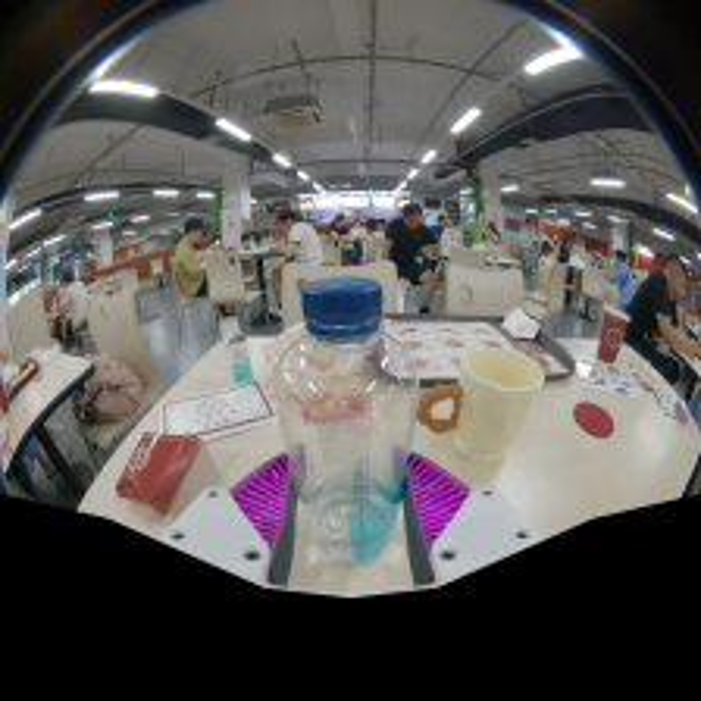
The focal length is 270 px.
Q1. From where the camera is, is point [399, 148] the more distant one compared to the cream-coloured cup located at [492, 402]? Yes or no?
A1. Yes.

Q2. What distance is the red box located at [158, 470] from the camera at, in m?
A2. Around 0.197 m.

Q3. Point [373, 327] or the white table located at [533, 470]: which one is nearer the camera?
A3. Point [373, 327].

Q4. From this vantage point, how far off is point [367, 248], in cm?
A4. Around 324.5 cm.

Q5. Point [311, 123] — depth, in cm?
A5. Around 316.4 cm.

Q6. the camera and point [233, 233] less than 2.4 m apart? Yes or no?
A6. No.

